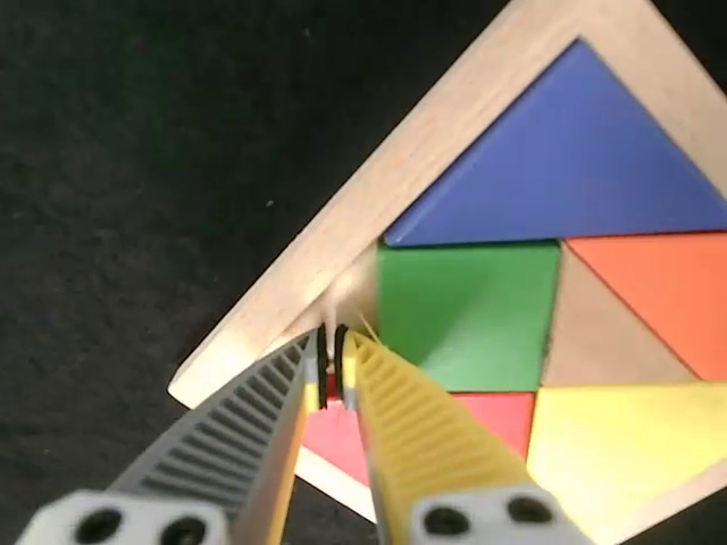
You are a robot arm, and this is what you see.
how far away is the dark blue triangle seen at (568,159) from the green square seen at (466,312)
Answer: roughly 4.1cm
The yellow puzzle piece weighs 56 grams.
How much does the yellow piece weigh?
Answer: The yellow piece weighs 56 grams.
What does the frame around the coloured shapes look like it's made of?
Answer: It looks like it's made of light-coloured wood.
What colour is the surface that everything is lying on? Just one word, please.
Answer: Black
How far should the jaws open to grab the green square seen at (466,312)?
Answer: roughly 4.1cm
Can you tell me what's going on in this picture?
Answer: A gripper with one grey and one yellow ribbed finger is reaching over a tangram-style puzzle in a wooden tray. The tray holds flat pieces in blue, green, orange, brown, red and yellow, and there is an open gap beside the green piece. It all rests on a dark surface.
